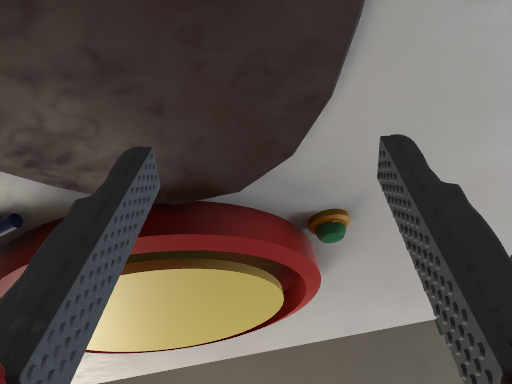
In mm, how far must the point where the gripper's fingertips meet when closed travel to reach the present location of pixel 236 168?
255

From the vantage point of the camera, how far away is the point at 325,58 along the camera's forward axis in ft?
1.06

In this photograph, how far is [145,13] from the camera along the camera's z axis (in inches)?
10.74

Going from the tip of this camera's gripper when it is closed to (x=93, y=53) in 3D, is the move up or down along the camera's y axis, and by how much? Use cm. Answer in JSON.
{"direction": "up", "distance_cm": 7.7}

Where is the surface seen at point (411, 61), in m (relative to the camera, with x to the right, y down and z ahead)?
(0.121, -0.102, 0.358)

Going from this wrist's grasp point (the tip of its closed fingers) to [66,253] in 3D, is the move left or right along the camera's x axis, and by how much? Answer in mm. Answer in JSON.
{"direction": "left", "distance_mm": 49}

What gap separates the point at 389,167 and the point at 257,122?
0.23m

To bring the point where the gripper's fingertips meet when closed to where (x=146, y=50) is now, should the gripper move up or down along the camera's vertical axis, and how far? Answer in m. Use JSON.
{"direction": "up", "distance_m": 0.080}

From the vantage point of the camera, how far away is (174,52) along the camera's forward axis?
0.30m

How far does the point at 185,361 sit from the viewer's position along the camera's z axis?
108.0cm

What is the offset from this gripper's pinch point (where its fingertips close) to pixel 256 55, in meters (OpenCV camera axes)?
(-0.003, -0.082, 0.145)

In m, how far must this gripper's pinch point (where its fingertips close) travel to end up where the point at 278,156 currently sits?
0.25

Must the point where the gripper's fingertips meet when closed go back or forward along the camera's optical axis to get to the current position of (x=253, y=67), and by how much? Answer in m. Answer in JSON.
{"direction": "forward", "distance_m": 0.154}

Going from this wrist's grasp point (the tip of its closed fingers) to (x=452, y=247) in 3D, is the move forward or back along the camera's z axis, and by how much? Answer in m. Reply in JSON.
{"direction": "back", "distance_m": 0.065}

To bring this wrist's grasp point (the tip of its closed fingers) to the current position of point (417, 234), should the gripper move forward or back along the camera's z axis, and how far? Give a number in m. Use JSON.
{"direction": "back", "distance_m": 0.049}

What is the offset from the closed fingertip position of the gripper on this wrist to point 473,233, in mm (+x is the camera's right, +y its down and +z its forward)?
(46, 21, -63)

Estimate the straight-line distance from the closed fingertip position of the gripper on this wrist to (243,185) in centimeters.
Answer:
28.1

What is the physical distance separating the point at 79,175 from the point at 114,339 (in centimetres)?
36.7

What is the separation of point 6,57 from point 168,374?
2.35 meters

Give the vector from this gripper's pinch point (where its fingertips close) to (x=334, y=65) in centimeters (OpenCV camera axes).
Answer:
(5.3, -8.0, 16.3)
